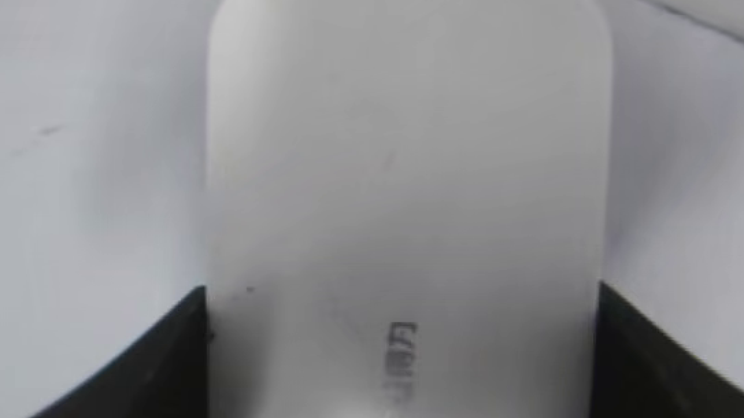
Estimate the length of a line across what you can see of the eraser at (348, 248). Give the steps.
Actual size ~ 6.0 cm
Edges: (211, 246), (600, 253)
Apparent size = sqrt((600 - 211)**2 + (253 - 246)**2) = 389 px
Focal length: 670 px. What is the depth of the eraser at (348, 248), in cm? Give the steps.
Distance = focal length * actual size / apparent size = 670 * 6.0 / 389 = 10.3 cm
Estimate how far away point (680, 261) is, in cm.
17.7
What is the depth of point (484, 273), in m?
0.10
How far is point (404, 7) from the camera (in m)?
0.10
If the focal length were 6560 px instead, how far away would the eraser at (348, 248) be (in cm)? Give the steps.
Distance = focal length * actual size / apparent size = 6560 * 6.0 / 389 = 101.2 cm
